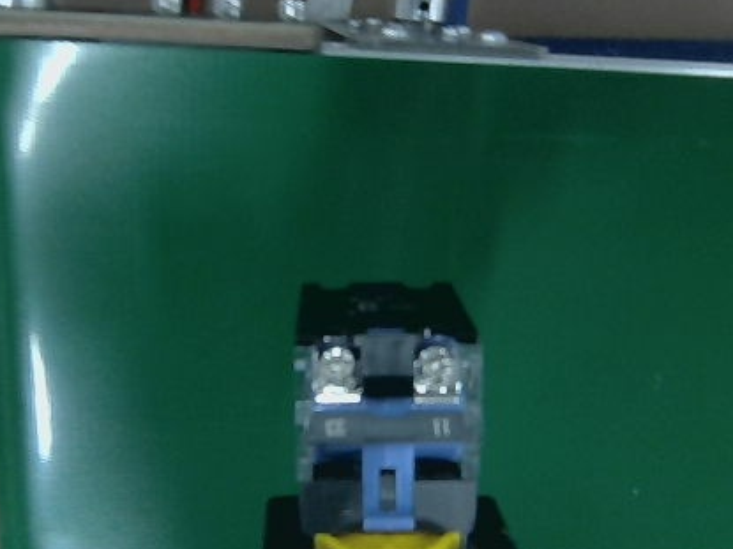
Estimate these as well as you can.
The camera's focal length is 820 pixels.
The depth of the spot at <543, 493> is 24.3 centimeters.
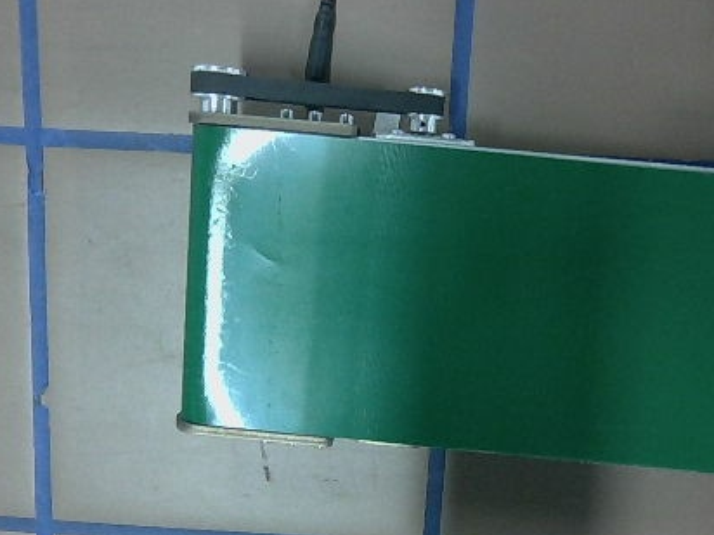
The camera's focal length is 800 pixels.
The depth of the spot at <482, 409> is 39.8 centimeters.
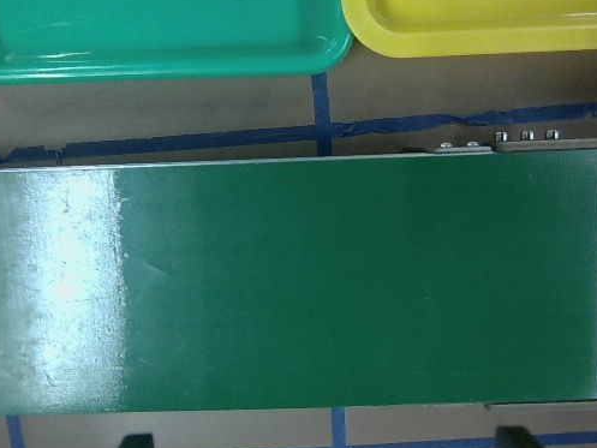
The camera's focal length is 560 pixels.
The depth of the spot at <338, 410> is 41.4 centimeters.
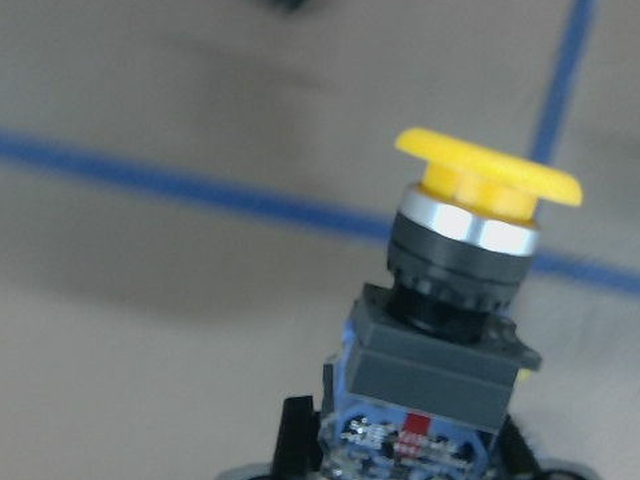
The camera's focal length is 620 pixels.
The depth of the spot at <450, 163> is 12.2 centimeters.
